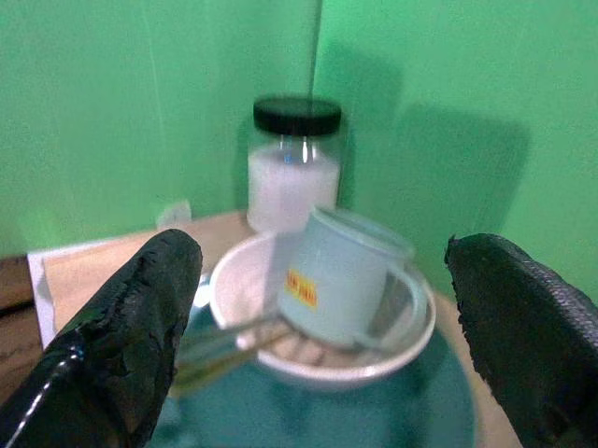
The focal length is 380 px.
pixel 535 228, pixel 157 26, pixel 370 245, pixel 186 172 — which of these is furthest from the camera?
pixel 186 172

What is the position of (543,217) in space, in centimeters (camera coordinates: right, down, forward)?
(18.5, -0.3, 28.5)

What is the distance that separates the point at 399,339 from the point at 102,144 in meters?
0.35

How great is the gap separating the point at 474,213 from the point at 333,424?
209 millimetres

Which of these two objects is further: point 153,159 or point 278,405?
point 153,159

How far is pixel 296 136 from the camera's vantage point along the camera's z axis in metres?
0.38

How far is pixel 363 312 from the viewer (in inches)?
9.83

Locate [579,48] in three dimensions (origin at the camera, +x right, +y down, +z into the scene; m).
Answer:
(0.184, -0.113, 0.247)

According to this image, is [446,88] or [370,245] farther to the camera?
[446,88]

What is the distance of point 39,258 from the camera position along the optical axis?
15.58 inches

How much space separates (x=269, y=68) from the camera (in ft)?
1.45

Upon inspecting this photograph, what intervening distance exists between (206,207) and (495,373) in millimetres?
426

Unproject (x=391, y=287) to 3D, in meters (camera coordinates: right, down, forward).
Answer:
(0.061, 0.044, 0.251)

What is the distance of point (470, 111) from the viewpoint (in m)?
0.32

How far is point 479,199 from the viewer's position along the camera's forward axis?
32.3cm

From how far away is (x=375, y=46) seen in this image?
1.255ft

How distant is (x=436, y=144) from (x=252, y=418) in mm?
273

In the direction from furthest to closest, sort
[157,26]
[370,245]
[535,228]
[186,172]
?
[186,172], [157,26], [535,228], [370,245]

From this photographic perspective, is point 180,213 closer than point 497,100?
No

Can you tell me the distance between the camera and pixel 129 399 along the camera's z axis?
0.06m

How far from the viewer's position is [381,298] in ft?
0.82
